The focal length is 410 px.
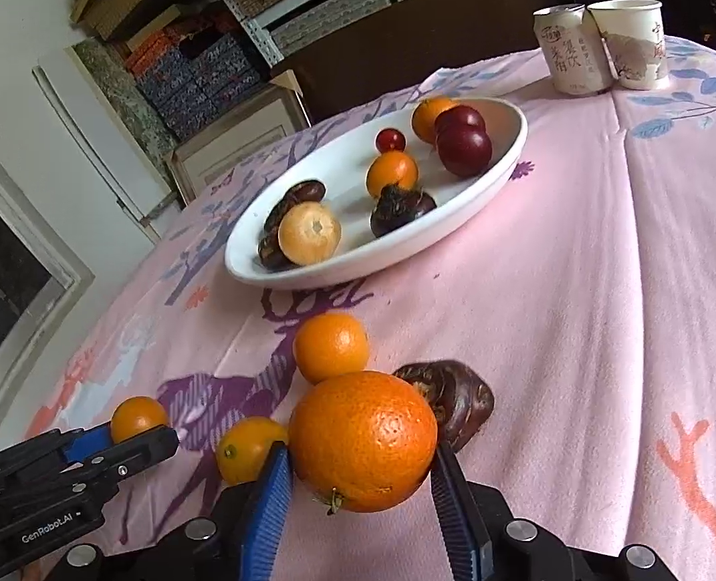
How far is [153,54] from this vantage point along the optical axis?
1.296 metres

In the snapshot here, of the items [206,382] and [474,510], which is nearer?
[474,510]

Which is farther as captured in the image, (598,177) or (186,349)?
(186,349)

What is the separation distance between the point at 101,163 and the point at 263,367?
4.828ft

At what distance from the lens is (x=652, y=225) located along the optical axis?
169mm

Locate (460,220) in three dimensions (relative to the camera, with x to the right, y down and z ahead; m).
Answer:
(0.056, -0.040, 0.220)

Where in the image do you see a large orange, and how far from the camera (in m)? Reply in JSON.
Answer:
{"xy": [362, 439], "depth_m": 0.100}

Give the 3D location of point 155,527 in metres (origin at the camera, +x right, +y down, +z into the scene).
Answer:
(-0.117, 0.130, 0.185)

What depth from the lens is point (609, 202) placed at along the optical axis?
0.654 ft

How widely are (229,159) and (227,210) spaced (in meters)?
0.930

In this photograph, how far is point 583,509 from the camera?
10.0 centimetres

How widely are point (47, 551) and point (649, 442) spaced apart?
0.227 meters

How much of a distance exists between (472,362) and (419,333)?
0.037 metres

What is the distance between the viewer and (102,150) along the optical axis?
4.192 ft

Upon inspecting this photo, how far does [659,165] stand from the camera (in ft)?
0.643

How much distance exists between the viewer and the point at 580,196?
216mm

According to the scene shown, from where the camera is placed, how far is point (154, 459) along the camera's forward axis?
18.1 cm

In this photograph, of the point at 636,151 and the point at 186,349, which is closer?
the point at 636,151
